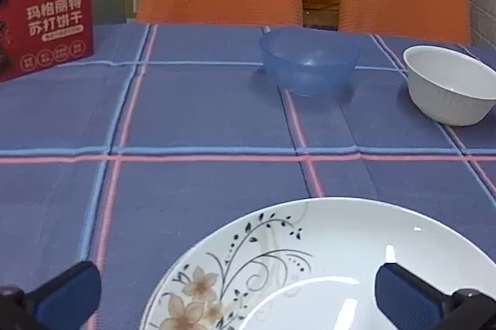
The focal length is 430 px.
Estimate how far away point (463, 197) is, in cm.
31.7
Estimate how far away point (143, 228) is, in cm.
27.0
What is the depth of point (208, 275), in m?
0.207
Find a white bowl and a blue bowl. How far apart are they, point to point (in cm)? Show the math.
White bowl: pixel (452, 75), depth ≈ 44.2 cm
Blue bowl: pixel (301, 49), depth ≈ 45.4 cm
Difference across the image ≈ 17.5 cm
Depth difference = 45.4 - 44.2 = 1.2 cm
Distance = √(difference across the image² + depth difference²) = √(17.5² + 1.2²) = 17.5 cm
